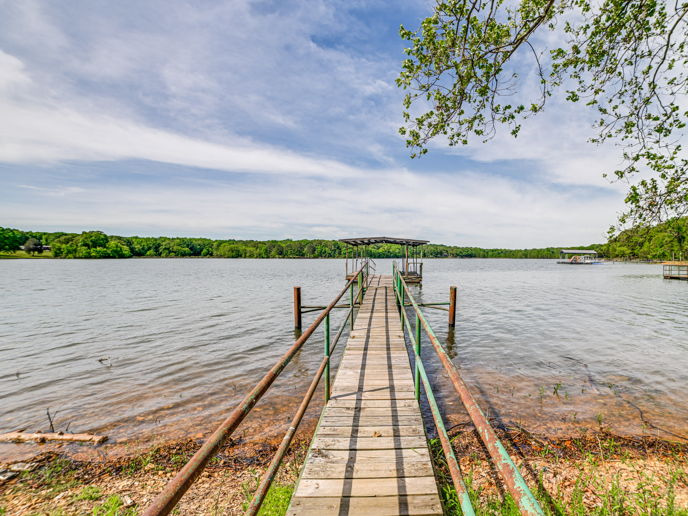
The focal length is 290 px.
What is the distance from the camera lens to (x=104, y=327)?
545 inches

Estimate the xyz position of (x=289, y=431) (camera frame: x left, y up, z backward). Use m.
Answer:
(0.50, -1.62, -2.75)

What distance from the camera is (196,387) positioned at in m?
7.23

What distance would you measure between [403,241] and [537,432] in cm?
1588

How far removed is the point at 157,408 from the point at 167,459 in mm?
2060

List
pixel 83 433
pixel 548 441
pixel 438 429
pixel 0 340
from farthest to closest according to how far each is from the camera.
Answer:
pixel 0 340 > pixel 83 433 > pixel 548 441 > pixel 438 429

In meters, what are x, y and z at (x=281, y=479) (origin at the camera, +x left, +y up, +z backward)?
(0.80, -2.90, -3.85)

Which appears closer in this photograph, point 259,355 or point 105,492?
point 105,492

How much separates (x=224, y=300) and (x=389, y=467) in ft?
66.7

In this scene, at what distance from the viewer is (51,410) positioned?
6.48 meters

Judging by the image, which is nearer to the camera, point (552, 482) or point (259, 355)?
point (552, 482)

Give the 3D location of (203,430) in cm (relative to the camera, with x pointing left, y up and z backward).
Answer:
(247, -307, -532)

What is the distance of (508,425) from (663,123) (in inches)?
222

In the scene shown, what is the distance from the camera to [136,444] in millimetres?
5042

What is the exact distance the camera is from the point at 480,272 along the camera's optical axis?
174 feet

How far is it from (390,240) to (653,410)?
15.4m

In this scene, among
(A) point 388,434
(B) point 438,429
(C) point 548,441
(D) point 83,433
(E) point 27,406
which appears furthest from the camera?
(E) point 27,406

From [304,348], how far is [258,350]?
5.15ft

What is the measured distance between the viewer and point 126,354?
9.86 metres

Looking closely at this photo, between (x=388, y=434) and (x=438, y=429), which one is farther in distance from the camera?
(x=388, y=434)

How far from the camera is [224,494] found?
369cm

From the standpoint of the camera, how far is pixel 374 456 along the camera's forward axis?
3099 mm

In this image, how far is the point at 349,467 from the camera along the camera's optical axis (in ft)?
9.71
